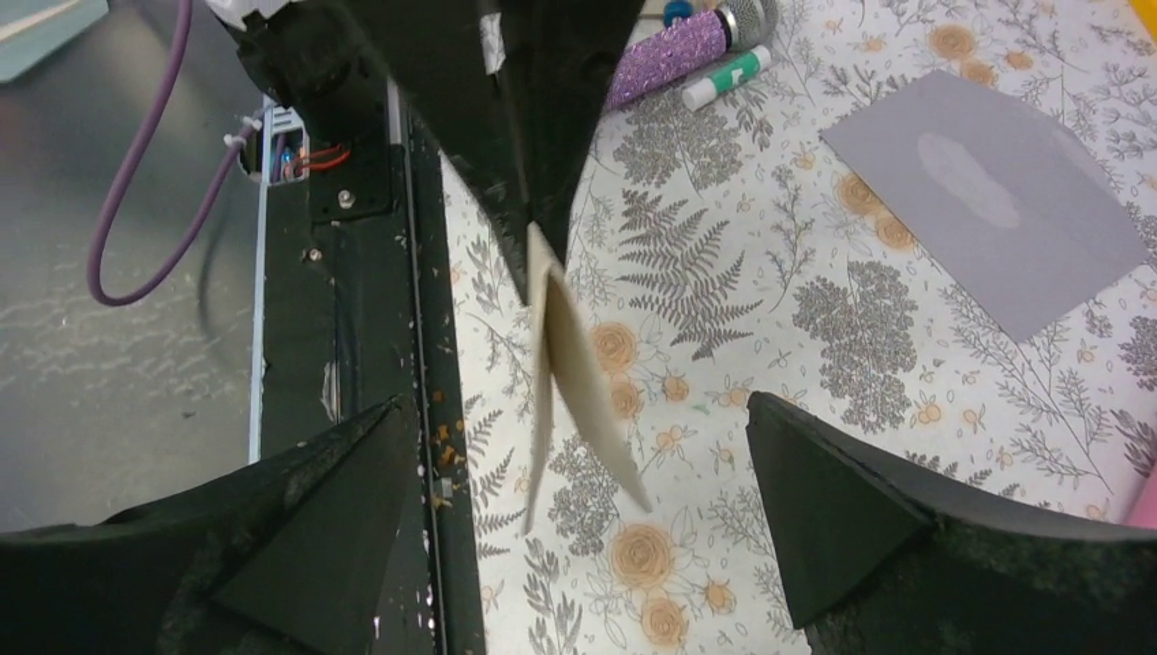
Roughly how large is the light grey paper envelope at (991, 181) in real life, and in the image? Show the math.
Physical span ~ 21.7 cm
Edge pixels: (904, 88), (1095, 293)
Span in pixels = sqrt((1095 - 904)**2 + (293 - 88)**2) = 280 px
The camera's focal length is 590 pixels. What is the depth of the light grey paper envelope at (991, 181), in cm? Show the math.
Depth = focal length * physical span / span in pixels = 590 * 21.7 / 280 = 45.7 cm
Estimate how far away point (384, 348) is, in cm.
45.4
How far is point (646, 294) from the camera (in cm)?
45.3
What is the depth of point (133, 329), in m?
0.477
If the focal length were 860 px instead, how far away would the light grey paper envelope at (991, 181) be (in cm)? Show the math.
Depth = focal length * physical span / span in pixels = 860 * 21.7 / 280 = 66.7 cm
